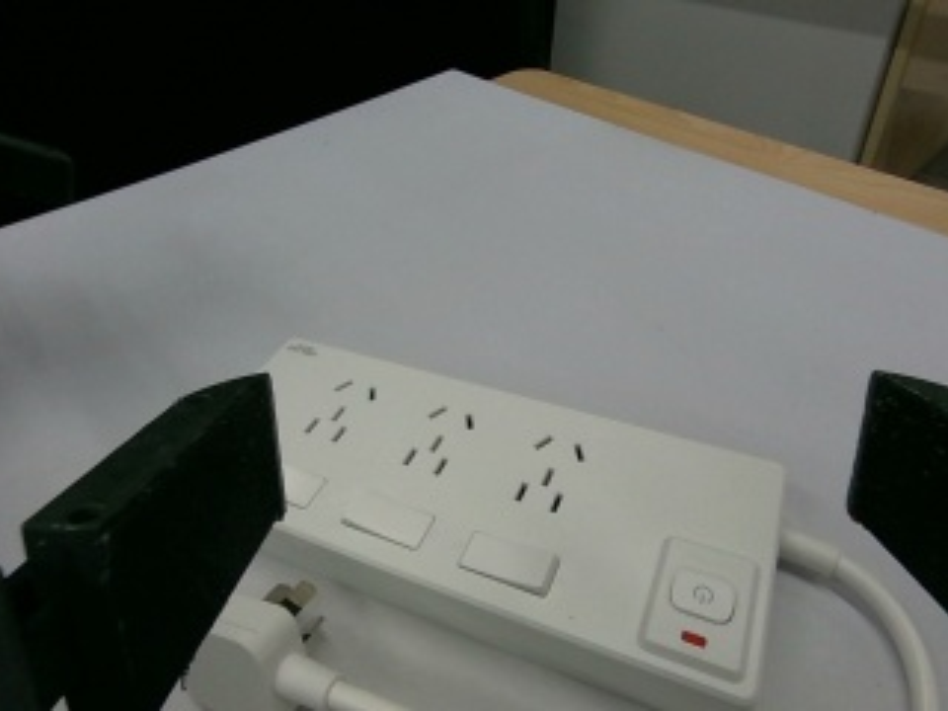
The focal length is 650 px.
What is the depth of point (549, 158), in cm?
46.2
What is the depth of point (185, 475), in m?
0.070
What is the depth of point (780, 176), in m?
0.447
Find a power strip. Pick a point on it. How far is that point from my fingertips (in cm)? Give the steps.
Where the fingertips would meet: pixel (559, 392), depth ≈ 11.2 cm
Power strip: pixel (567, 531), depth ≈ 20.8 cm
Ahead = object depth - fingertip depth = 20.8 - 11.2 = 9.6 cm
Right of the fingertips ≈ 1.0 cm
Down from the fingertips ≈ 5.0 cm
Distance = √(ahead² + right² + down²) = √(9.6² + 1.0² + 5.0²) = 10.9 cm
